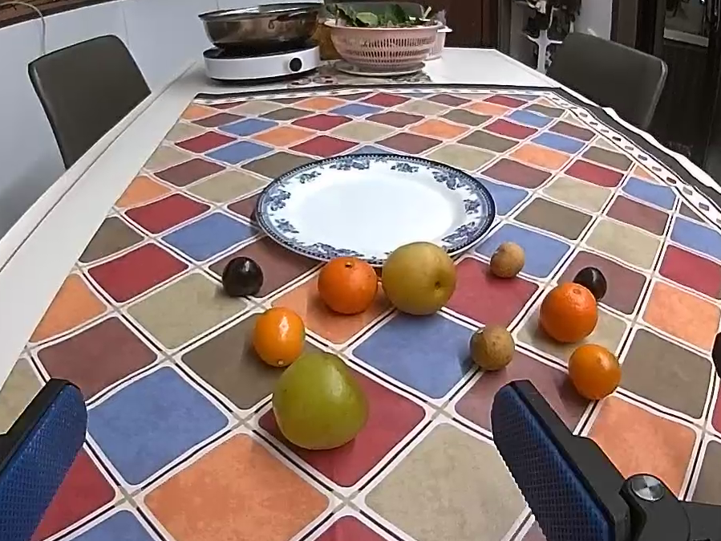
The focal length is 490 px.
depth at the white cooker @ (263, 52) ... 94 centimetres.
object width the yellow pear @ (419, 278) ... 5 centimetres.
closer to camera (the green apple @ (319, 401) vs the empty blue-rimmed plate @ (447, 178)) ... The green apple.
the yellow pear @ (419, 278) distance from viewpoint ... 30 centimetres.
